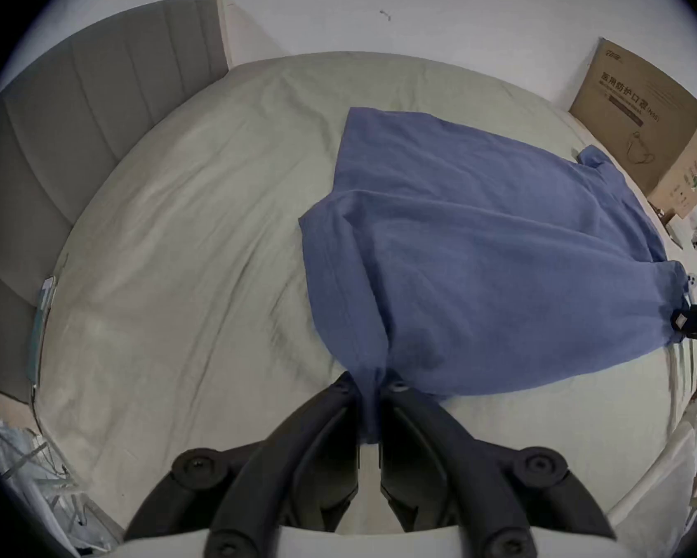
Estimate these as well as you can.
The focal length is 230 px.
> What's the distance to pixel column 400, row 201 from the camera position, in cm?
Maybe 17.9 cm.
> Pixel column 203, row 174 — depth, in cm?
The camera is 21.7 cm from pixel column 203, row 174.
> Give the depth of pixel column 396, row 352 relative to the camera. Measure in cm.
The camera is 13.0 cm from pixel column 396, row 352.
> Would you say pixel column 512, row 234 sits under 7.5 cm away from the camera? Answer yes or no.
no
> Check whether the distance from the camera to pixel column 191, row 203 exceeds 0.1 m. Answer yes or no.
yes
